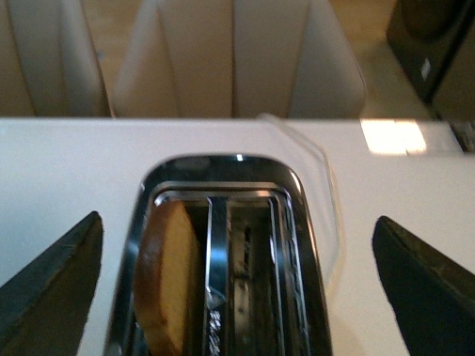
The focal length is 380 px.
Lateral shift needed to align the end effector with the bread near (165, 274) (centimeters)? Left 3.6 cm.
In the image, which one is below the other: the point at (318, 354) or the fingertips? The point at (318, 354).
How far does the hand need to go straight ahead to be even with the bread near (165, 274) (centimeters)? 9.7 cm.
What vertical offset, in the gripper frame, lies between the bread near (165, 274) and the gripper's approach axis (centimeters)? Down 13.2 cm.
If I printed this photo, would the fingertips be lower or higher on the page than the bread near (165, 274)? Higher.
